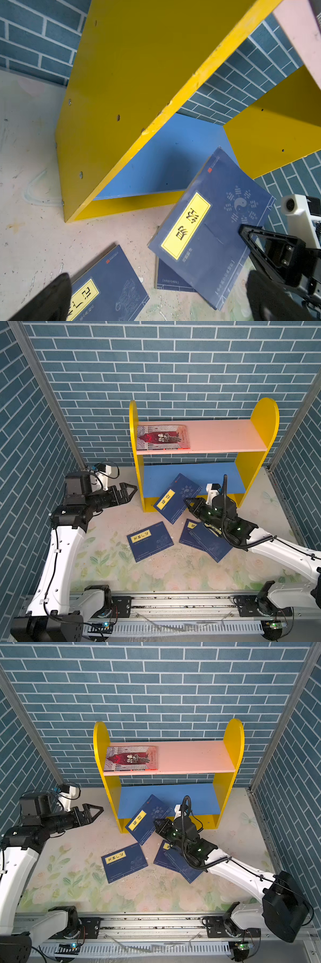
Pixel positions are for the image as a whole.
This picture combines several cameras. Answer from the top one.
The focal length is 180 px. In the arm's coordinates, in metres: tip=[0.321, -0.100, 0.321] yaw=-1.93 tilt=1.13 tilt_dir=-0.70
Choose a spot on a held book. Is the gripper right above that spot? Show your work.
Held book: pixel (209, 231)
Going straight down, the gripper lands at: (50, 291)
Error right in the image ≈ 0.149 m
Error up in the image ≈ 0.066 m
Image right, in the arm's axes = (cos(yaw), sin(yaw)) = (cos(-1.93), sin(-1.93)) = (-0.352, -0.936)
Image up, in the arm's axes = (-sin(yaw), cos(yaw)) = (0.936, -0.352)
Move = error right · image right + error up · image up = 0.149 · (-0.352, -0.936) + 0.066 · (0.936, -0.352) = (0.009, -0.163) m
New position = tip + move = (0.321, -0.100) + (0.009, -0.163) = (0.330, -0.263) m
Distance to move = √(0.009² + (-0.163)²) = 0.163 m
Lined up (within 0.02 m)? 0.163 ≥ 0.02, so no
